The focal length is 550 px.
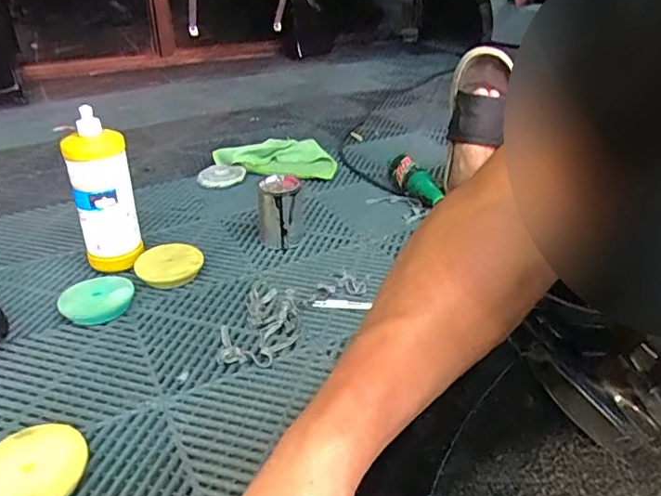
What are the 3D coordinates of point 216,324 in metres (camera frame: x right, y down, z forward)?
(-0.151, 0.102, 0.734)

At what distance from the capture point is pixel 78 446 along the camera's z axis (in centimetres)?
54.7

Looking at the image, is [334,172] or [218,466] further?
[334,172]

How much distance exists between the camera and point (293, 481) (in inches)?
9.42

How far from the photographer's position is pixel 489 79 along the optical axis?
0.925m

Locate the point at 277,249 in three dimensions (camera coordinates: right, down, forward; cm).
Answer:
(-8.5, 0.2, 88.6)

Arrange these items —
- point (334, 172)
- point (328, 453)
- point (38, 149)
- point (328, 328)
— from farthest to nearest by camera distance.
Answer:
point (38, 149) > point (334, 172) > point (328, 328) > point (328, 453)

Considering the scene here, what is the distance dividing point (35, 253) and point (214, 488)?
1.777ft

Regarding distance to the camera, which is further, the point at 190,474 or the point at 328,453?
the point at 190,474

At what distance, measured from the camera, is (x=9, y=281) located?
807 mm

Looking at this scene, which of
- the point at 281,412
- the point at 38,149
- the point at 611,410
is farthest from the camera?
the point at 38,149

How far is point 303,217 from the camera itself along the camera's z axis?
3.197 feet

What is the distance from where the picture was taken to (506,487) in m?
0.350

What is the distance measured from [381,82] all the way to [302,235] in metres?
0.959

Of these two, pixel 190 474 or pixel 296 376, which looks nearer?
pixel 190 474

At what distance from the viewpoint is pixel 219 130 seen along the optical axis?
132.2cm

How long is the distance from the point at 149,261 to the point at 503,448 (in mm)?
597

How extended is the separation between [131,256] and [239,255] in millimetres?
164

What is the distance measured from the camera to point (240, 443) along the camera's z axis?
0.578 metres

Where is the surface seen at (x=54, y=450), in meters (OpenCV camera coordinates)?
(-0.271, 0.198, 0.539)

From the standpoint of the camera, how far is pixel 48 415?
0.606 meters

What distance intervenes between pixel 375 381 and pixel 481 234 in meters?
0.104

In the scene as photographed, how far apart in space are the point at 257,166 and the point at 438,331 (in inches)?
34.28
